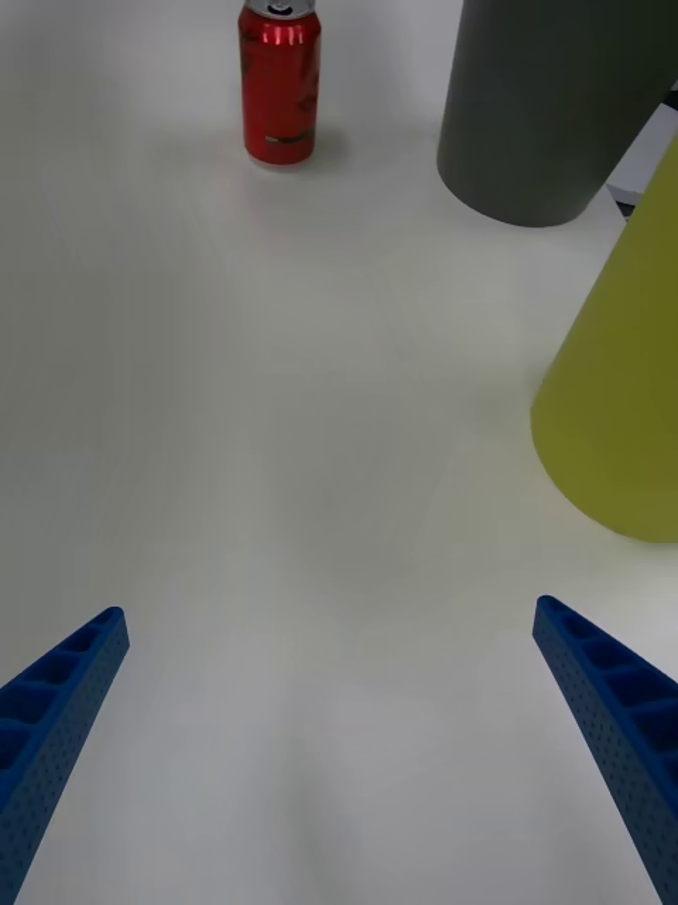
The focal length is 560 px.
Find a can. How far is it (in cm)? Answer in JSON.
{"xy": [280, 85], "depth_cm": 43.6}
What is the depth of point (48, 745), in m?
0.105
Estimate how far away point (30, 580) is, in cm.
29.9
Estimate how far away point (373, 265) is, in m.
0.459
